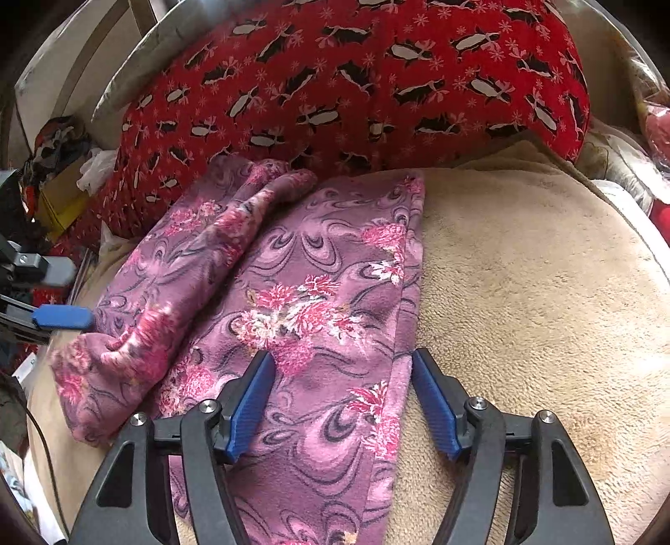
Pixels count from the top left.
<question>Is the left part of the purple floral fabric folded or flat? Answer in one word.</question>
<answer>Folded</answer>
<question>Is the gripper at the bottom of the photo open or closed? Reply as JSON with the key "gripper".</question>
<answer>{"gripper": "open"}</answer>
<question>At what distance from the camera does the red penguin-print pillow at column 356, row 80 appear? No need to be exact. Reply in plain English.</question>
<answer>That's 223 mm.</answer>
<question>Give me the range from the camera to the purple floral fleece garment at column 318, row 294. No need to be exact. Reply in plain English.</question>
<answer>Estimated at 137 mm.</answer>
<question>Camera-to-spot at column 411, row 409 range? No need to be exact. Reply in plain English.</question>
<answer>94 mm.</answer>
<question>What's the camera's distance to the spot at column 517, row 372? No need to be exact. Reply in plain English.</question>
<answer>Looks like 86 mm.</answer>
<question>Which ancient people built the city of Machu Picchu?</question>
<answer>The Inca built Machu Picchu in the 15th century.</answer>
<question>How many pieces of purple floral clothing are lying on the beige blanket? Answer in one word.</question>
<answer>One</answer>
